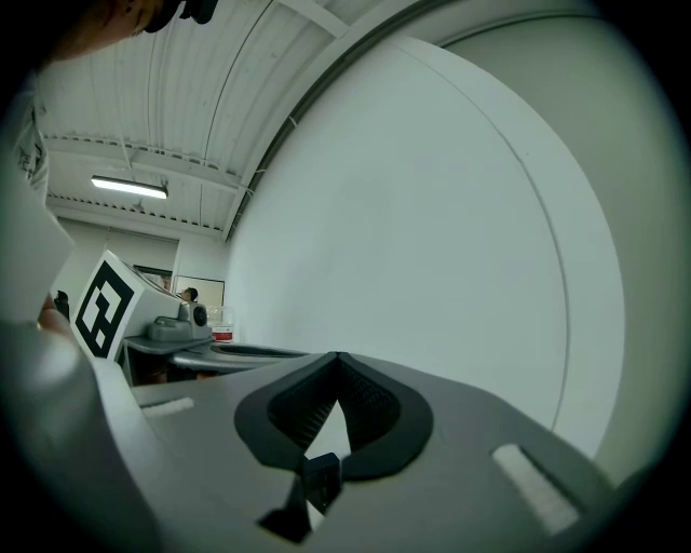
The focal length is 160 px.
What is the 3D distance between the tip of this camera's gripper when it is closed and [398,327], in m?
0.20

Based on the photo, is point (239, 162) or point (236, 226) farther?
point (236, 226)

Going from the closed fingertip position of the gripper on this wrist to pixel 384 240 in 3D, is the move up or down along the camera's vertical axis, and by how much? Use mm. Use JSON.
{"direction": "up", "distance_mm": 121}

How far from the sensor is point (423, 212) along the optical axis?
26.7cm

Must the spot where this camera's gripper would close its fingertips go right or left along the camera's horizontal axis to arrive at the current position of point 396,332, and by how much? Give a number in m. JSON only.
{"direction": "right", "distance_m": 0.099}

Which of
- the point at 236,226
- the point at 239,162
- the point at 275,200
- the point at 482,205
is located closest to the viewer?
the point at 482,205

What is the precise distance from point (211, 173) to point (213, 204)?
2.984ft

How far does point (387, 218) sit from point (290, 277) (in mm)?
427

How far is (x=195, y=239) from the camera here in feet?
9.46

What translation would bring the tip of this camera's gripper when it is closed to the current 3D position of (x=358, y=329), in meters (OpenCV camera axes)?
(0.036, 0.067, 0.232)

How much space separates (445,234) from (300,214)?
0.55 metres

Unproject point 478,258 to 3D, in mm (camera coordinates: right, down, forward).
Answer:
(192, -22, 196)

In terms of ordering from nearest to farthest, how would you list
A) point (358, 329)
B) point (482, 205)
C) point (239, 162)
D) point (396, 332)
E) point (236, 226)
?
point (482, 205)
point (396, 332)
point (358, 329)
point (239, 162)
point (236, 226)

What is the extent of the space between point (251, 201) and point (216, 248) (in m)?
2.16

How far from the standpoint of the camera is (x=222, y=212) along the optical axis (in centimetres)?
244.8

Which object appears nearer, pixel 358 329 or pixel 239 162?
pixel 358 329

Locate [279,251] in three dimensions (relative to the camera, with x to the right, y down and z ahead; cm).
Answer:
(-31.5, -10.8, 73.8)

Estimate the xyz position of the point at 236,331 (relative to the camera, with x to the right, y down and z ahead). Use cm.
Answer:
(-104.3, 54.9, 135.3)

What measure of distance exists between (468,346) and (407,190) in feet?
0.97

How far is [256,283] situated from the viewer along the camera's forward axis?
0.97 m

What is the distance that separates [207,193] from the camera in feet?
6.33

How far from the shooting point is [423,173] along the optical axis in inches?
10.66

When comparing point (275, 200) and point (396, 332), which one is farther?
point (275, 200)

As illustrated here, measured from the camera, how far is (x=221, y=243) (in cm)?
322.4

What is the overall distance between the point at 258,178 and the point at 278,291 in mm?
1812

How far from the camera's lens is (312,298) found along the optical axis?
47.8 cm

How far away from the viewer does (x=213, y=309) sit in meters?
1.05
